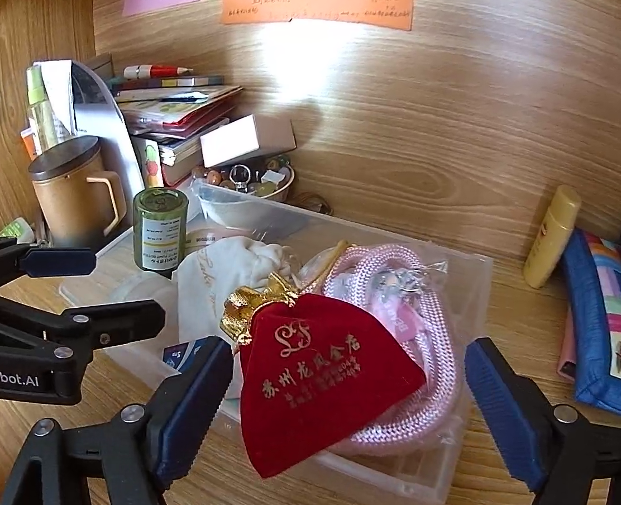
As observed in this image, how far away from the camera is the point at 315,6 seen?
10.74 inches

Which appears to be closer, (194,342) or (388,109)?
(194,342)

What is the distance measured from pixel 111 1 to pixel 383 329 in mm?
550

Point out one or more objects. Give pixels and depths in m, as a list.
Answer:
- red velvet pouch (319, 375): 0.130 m
- yellow tube (554, 235): 0.251 m

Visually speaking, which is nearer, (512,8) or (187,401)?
(187,401)

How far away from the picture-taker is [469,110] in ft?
0.901

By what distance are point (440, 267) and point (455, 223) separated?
168 millimetres

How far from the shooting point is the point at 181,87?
0.324m

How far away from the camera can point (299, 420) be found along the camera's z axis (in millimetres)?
121

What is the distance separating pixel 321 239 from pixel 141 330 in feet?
0.511

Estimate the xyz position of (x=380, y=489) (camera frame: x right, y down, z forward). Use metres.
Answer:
(0.025, 0.093, 0.111)

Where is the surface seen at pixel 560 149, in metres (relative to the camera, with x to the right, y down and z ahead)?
(0.231, -0.098, 0.251)

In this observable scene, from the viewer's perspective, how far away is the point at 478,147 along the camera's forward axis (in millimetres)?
290

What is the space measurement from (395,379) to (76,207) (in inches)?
13.31

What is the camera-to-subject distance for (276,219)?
0.276 metres

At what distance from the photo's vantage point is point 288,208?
0.263 metres

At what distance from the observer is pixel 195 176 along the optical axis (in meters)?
0.349
